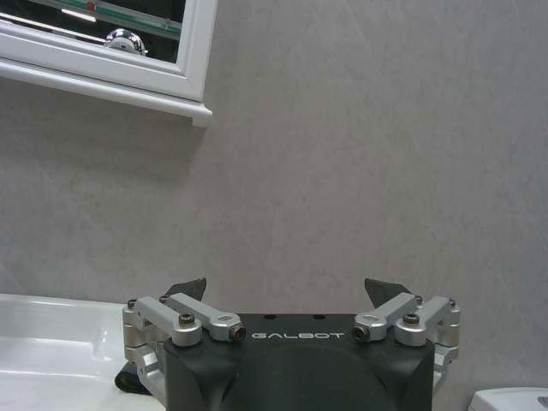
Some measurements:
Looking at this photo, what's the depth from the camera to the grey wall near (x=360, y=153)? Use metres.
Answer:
roughly 0.709 m
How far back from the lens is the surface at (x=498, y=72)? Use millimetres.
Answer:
roughly 761 mm
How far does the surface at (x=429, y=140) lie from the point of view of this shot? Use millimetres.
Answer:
roughly 740 mm
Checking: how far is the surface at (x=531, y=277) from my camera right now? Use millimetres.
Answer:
roughly 832 mm
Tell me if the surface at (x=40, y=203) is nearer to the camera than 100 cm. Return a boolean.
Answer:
true
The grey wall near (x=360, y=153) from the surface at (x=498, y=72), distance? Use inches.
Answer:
roughly 15.7 in
